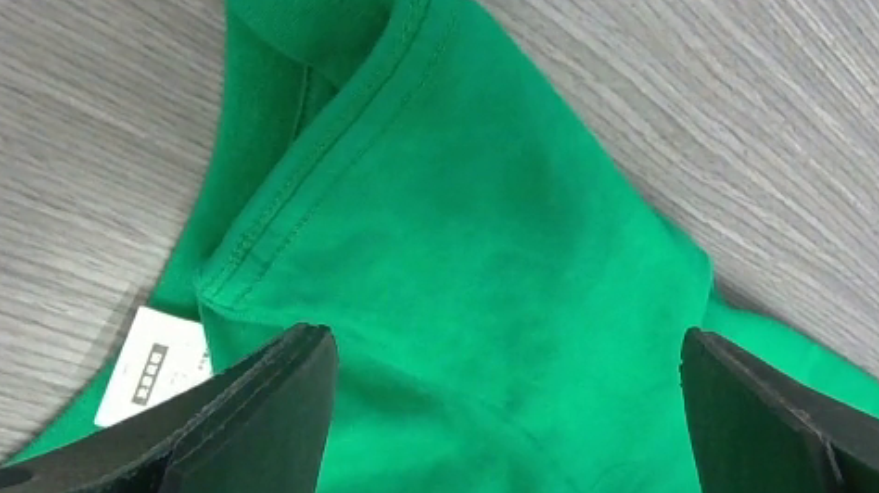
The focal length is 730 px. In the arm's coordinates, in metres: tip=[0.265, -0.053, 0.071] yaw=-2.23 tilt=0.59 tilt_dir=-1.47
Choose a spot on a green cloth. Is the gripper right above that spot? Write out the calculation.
Green cloth: at (407, 195)
Where the gripper would land: (432, 251)
Offset right in the picture ≈ -0.006 m
Offset up in the picture ≈ 0.017 m
Picture right, in the arm's axes = (cos(yaw), sin(yaw)) = (cos(-2.23), sin(-2.23)) = (-0.612, -0.790)
Picture up, in the arm's axes = (-sin(yaw), cos(yaw)) = (0.790, -0.612)
Move = offset right × picture right + offset up × picture up = -0.006 × (-0.612, -0.790) + 0.017 × (0.790, -0.612) = (0.017, -0.006) m
New position = tip + move = (0.265, -0.053) + (0.017, -0.006) = (0.282, -0.059) m
Distance to move = √(0.017² + (-0.006)²) = 0.018 m
Lined up (within 0.02 m)? 0.018 < 0.02, so yes
